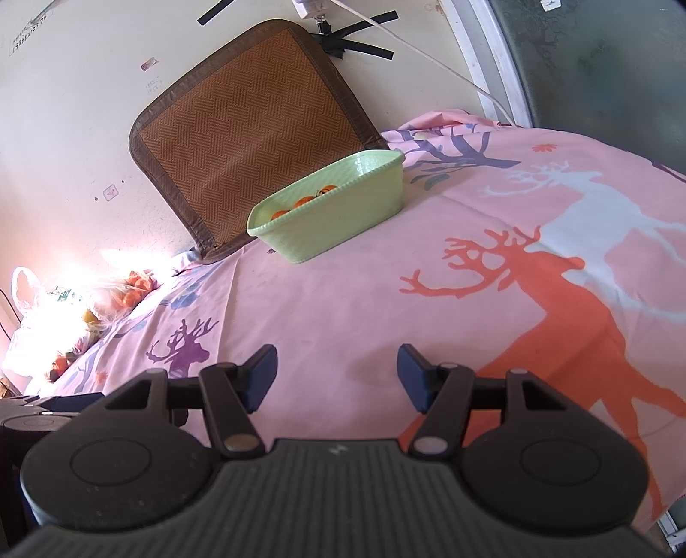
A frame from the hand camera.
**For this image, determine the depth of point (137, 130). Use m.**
From the viewpoint of this photo, point (137, 130) is 0.462 m away.

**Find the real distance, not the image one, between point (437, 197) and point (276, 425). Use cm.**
Point (276, 425) lies at a distance from point (437, 197) of about 25.5 cm.

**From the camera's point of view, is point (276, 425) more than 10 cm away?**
yep

